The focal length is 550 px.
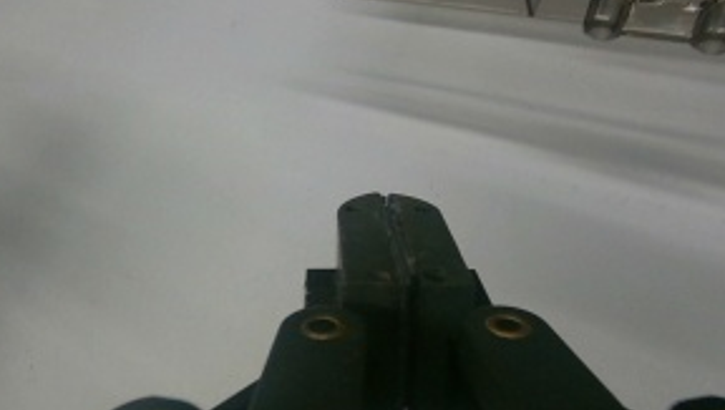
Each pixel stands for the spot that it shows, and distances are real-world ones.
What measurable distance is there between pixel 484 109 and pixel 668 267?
7.9 cm

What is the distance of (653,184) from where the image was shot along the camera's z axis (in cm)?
17.1

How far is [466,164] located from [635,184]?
5.4 cm

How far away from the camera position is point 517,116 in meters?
0.195

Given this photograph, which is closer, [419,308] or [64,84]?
[419,308]

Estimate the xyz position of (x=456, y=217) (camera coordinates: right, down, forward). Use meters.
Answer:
(0.032, 0.004, 0.191)

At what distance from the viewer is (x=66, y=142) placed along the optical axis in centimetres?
28.5

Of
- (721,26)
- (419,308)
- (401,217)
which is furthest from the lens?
(721,26)

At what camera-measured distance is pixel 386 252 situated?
0.291 feet

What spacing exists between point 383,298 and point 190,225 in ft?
0.571

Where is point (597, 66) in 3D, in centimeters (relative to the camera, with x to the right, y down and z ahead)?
(8.0, -4.7, 19.0)

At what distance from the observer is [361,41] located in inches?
9.13

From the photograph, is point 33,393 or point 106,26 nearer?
point 33,393

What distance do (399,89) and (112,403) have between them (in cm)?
17.4

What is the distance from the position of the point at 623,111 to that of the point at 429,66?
7.2 centimetres

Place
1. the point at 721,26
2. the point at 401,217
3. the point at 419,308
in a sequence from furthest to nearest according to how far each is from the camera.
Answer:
the point at 721,26
the point at 401,217
the point at 419,308

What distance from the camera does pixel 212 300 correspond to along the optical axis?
21.8 cm

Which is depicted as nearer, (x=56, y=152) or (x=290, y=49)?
(x=290, y=49)

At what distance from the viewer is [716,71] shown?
0.175 meters

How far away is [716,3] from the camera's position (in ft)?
0.426

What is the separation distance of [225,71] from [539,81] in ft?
0.469

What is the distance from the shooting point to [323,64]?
0.236 meters

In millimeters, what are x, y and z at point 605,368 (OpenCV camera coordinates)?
(70, 47, 160)
